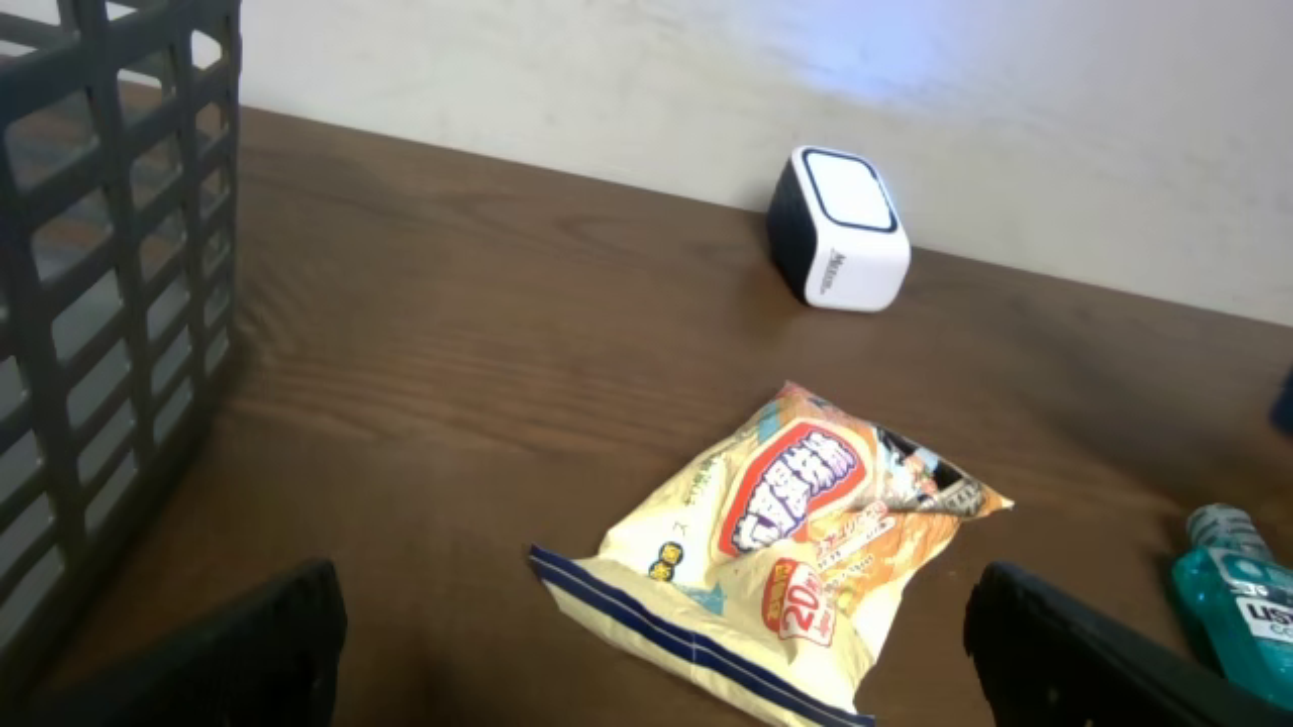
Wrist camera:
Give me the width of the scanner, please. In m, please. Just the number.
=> 0.113
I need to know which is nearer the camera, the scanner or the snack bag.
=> snack bag
